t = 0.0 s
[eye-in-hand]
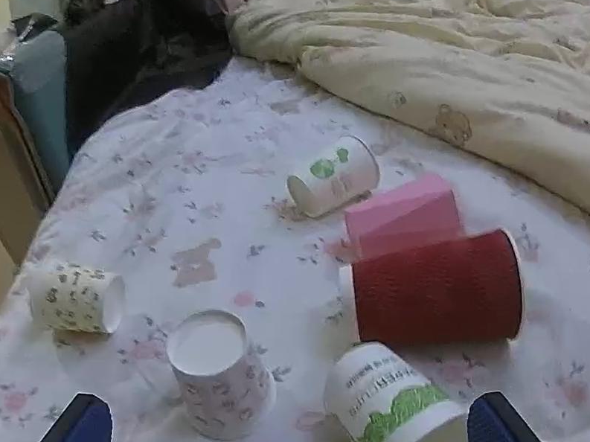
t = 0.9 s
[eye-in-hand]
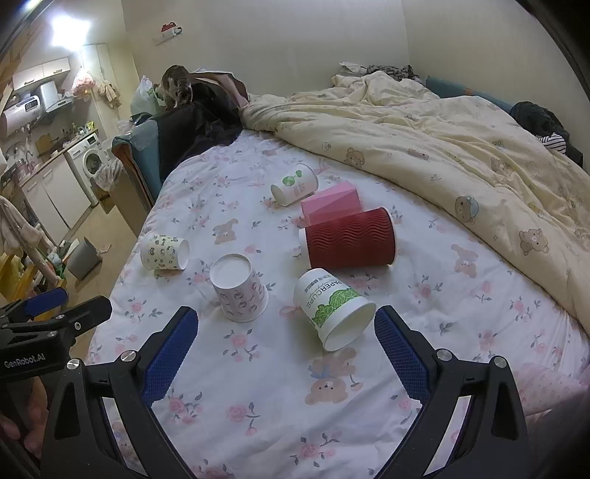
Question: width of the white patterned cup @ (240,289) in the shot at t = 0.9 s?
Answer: 5.5 cm

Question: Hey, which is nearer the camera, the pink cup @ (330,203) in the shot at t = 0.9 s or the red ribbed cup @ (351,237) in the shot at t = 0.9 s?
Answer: the red ribbed cup

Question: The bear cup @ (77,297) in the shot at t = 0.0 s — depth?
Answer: 35.5 cm

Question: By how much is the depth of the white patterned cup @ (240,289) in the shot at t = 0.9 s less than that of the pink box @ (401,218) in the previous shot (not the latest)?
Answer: 14.4 cm

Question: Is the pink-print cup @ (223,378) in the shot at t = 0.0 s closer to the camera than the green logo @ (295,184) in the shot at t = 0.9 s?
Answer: yes

